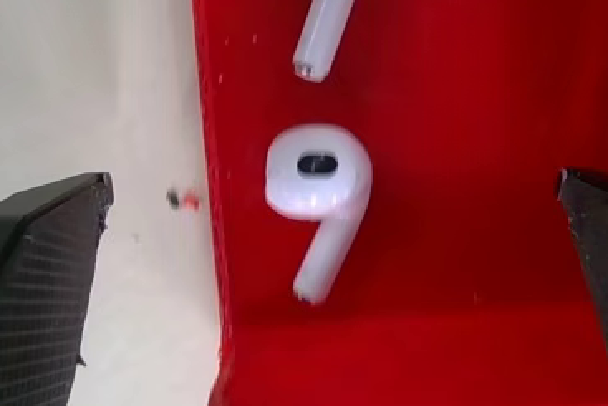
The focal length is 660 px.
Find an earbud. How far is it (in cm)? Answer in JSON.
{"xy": [320, 171], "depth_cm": 11.7}
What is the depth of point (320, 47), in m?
0.12
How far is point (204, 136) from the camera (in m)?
0.12
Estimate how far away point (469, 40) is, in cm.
12.4
